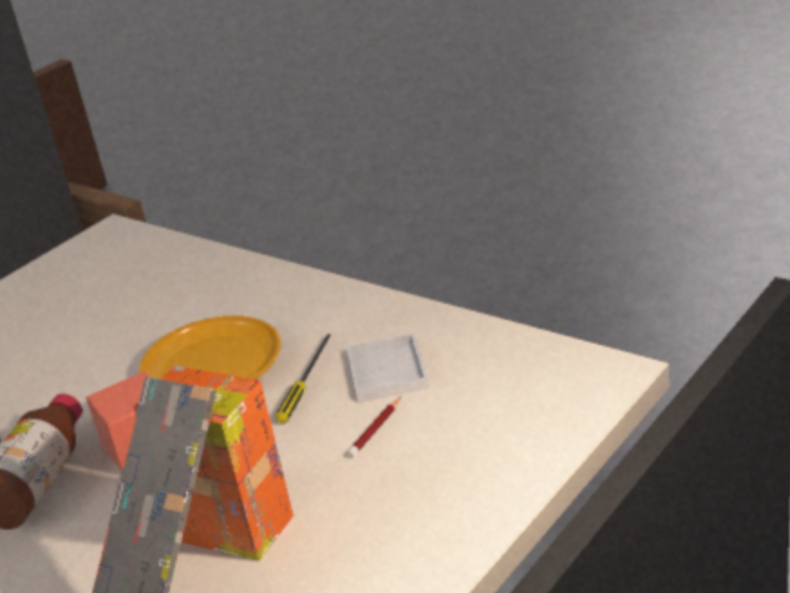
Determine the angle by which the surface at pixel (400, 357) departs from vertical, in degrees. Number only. 90
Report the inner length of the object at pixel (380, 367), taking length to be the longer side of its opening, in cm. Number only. 8
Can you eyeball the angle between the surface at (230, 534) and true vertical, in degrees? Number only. 0
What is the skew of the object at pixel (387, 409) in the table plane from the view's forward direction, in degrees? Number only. 35
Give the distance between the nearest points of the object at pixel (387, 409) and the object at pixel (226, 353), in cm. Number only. 13
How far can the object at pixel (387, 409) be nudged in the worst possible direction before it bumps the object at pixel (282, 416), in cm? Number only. 8
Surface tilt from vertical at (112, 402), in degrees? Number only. 90
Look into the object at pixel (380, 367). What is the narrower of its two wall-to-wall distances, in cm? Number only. 6
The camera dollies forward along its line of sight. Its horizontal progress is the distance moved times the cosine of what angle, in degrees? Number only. 31
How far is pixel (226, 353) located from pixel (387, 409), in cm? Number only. 21
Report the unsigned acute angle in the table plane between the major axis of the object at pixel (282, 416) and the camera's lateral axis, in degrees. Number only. 74
